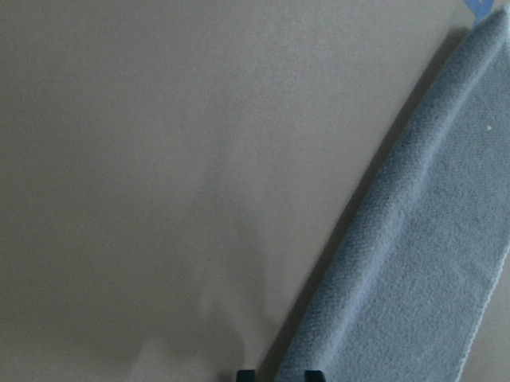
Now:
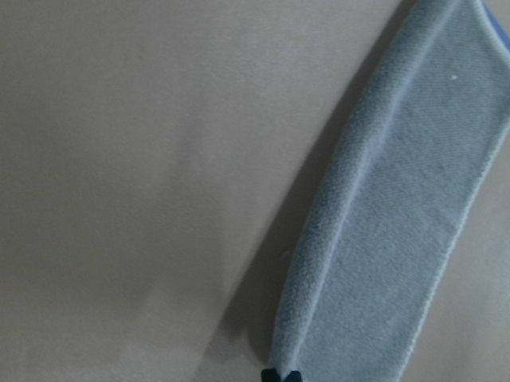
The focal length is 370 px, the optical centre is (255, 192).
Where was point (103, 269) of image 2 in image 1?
[137, 340]
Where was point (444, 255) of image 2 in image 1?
[480, 310]
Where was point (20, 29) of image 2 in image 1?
[64, 105]
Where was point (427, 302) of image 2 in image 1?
[463, 359]
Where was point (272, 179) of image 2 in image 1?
[305, 240]
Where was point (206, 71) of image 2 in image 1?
[243, 135]
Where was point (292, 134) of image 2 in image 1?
[326, 193]
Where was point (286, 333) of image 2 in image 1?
out of view
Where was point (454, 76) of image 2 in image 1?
[489, 127]
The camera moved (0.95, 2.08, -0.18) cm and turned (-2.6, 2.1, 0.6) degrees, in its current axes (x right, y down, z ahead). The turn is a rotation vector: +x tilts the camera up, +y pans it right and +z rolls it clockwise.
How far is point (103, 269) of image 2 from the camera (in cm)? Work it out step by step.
Match in image 1: (137, 340)
Lens distortion: small
Corrected for the turn = (137, 340) rotated by (2.6, -2.1, -0.6) degrees = (126, 324)
Parallax in y = 324 - 269 = 55 px
Pixels from centre = 324 - 192 = 132 px
Depth = (focal length · move down - pixels from centre · move ahead) / parallax = (370 · 2.08 - 132 · (-0.18)) / 55 = (769.6 - (-23.76)) / 55 = 793.36 / 55 = 14.4 cm
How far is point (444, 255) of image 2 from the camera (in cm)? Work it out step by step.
Match in image 1: (480, 310)
Lens distortion: small
Corrected for the turn = (480, 310) rotated by (2.6, -2.1, -0.6) degrees = (460, 287)
Parallax in y = 287 - 255 = 32 px
Pixels from centre = 287 - 192 = 95 px
Depth = (focal length · move down - pixels from centre · move ahead) / parallax = (370 · 2.08 - 95 · (-0.18)) / 32 = (769.6 - (-17.1)) / 32 = 786.7 / 32 = 24.6 cm
